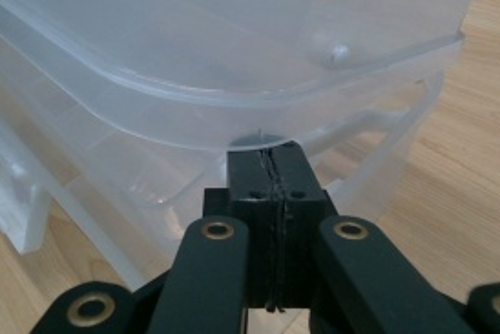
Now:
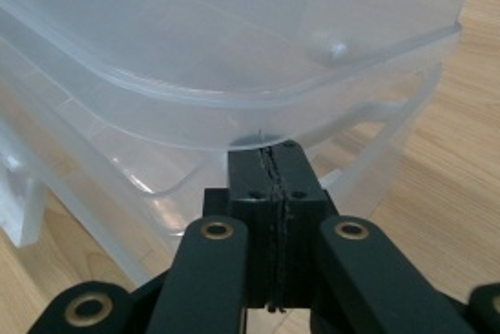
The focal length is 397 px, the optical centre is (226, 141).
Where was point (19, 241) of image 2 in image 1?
[22, 248]
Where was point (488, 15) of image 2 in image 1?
[492, 23]
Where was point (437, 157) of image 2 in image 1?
[441, 166]
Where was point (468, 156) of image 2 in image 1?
[472, 165]
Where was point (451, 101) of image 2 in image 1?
[455, 109]
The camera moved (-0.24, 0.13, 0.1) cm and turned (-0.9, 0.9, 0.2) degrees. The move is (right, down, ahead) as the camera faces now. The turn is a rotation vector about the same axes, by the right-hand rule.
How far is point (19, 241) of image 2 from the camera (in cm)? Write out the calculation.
Match in image 1: (22, 248)
Lens distortion: small
Corrected for the turn = (22, 248) rotated by (0.9, -0.9, -0.2) degrees = (15, 243)
Disparity in x = 15 - 19 = -4 px, too small to triangulate
Estimated depth ≈ 22.2 cm
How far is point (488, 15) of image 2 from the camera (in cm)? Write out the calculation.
Match in image 1: (492, 23)
Lens distortion: small
Corrected for the turn = (492, 23) rotated by (0.9, -0.9, -0.2) degrees = (484, 17)
Disparity in x = 484 - 488 = -4 px, too small to triangulate
Estimated depth ≈ 37.6 cm
